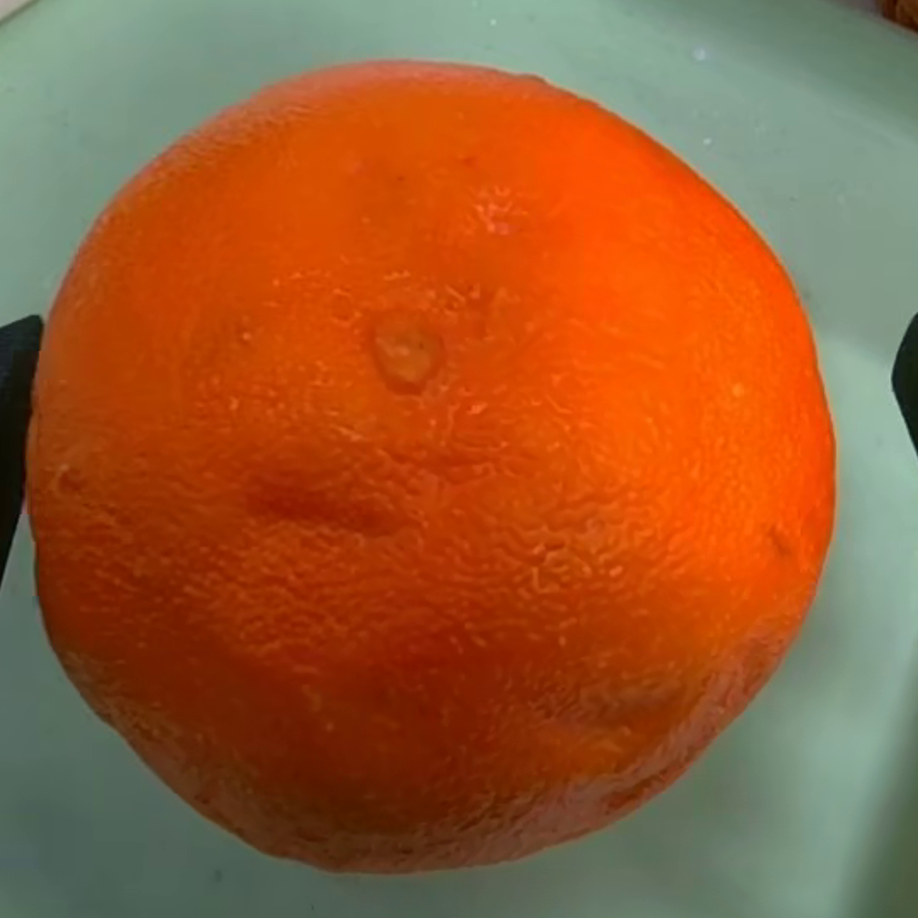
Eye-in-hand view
The orange is at a depth of 7cm.
Width-wise, the orange comes in at 6cm.
